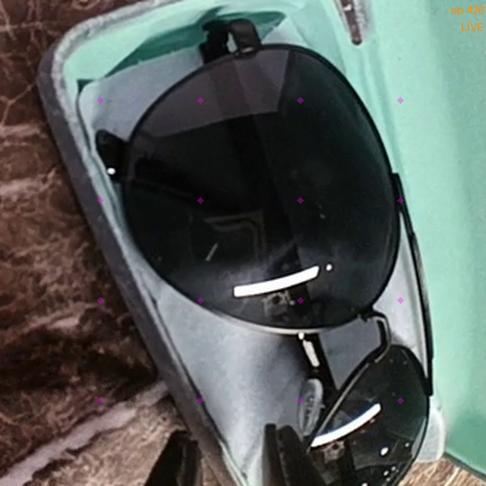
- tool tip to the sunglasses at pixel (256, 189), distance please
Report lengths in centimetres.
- 5.3 centimeters
